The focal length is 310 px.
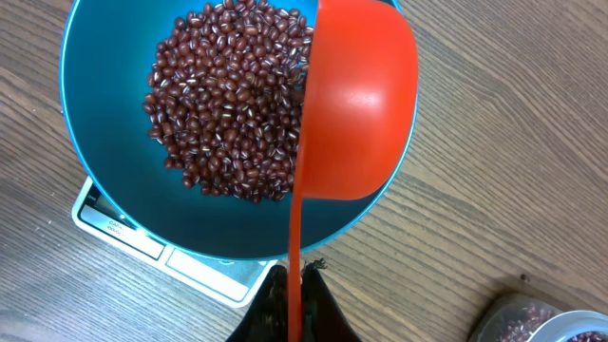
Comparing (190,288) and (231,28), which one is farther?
(190,288)

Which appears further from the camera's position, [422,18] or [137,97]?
[422,18]

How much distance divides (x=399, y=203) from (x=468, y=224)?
0.07 m

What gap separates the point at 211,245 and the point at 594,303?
364 millimetres

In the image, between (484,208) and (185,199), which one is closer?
(185,199)

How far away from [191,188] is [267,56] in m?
0.09

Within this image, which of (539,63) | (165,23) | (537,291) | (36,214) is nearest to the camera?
(165,23)

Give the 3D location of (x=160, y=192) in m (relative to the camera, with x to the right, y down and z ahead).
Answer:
(-0.081, 0.013, 0.175)

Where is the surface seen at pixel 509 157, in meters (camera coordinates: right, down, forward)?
(0.182, -0.011, 0.268)

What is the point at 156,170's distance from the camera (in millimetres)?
182

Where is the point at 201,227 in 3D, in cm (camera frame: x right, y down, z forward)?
(-5.5, 3.2, 17.1)

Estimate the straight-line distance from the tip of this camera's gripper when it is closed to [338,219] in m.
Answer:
0.07

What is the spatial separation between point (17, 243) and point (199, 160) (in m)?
0.18

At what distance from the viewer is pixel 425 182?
26.3 centimetres

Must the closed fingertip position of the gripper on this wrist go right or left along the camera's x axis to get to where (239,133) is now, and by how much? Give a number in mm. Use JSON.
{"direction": "left", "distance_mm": 37}

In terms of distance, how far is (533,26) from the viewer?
256mm

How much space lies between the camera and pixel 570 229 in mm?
281

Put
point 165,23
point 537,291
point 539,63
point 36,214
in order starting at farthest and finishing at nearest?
1. point 537,291
2. point 539,63
3. point 36,214
4. point 165,23

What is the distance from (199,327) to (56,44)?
24.8cm

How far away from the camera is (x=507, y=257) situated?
0.28m

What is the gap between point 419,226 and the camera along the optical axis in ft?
0.88

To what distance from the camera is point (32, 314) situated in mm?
246

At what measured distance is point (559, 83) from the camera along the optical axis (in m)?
0.26

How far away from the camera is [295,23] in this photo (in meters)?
0.19

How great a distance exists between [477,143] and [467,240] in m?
0.09

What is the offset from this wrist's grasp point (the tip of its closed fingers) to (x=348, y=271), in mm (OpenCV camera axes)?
(41, 53, 172)

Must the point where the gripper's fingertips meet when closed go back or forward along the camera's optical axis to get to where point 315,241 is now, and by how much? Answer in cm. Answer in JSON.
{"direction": "forward", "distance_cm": 6.0}
